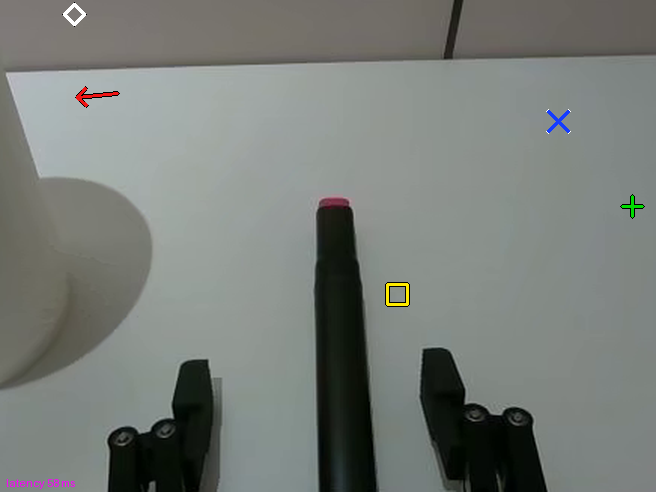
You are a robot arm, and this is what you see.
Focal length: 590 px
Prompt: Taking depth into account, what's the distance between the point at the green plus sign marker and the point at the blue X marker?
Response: 2.0 inches

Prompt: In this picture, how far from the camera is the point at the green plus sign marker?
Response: 9.4 inches

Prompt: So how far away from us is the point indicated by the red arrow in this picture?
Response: 10.8 inches

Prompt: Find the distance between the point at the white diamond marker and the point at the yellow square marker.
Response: 7.8 inches

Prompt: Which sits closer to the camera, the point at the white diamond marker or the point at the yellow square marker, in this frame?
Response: the point at the yellow square marker

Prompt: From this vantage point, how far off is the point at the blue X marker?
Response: 10.5 inches

